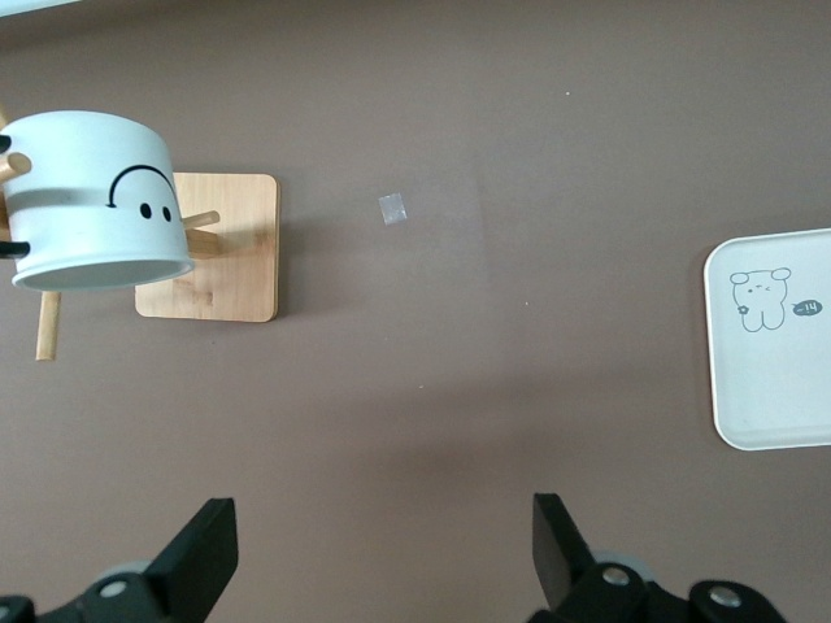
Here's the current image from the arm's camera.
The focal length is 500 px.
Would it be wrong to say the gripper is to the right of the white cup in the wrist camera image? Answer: No
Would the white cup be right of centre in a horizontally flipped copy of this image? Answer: Yes
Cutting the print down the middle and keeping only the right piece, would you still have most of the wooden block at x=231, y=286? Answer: No
